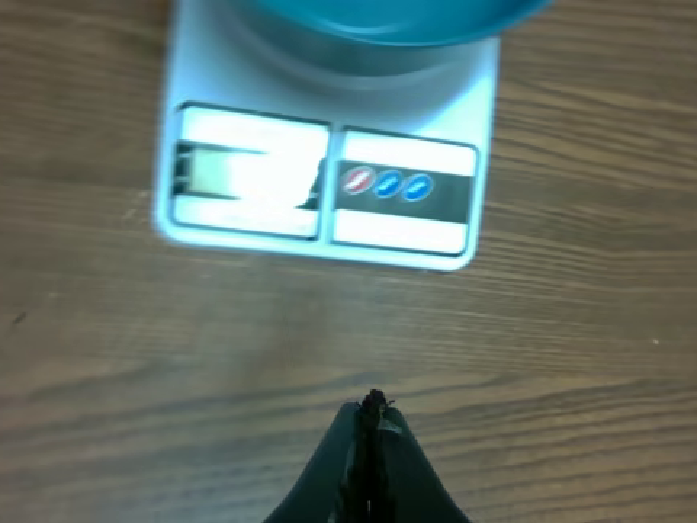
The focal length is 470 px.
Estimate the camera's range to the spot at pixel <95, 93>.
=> roughly 9.1 inches
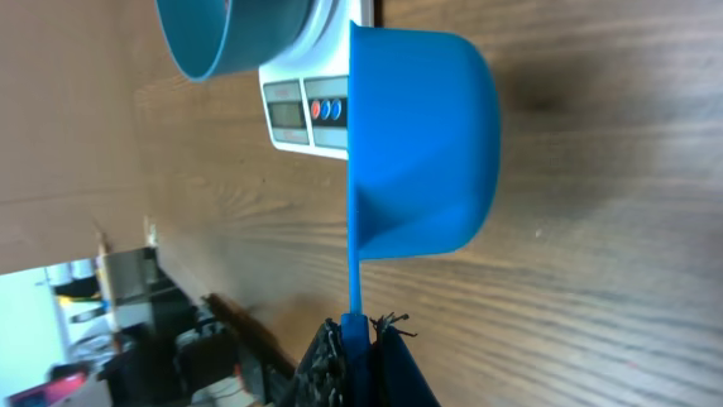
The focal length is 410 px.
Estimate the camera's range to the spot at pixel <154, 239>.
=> roughly 39.3 inches
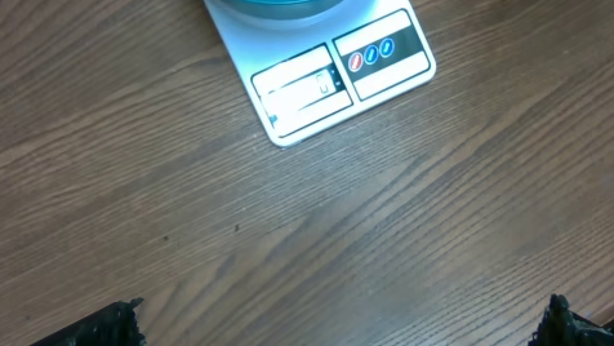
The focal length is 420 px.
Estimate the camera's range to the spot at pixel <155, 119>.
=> roughly 14.2 inches
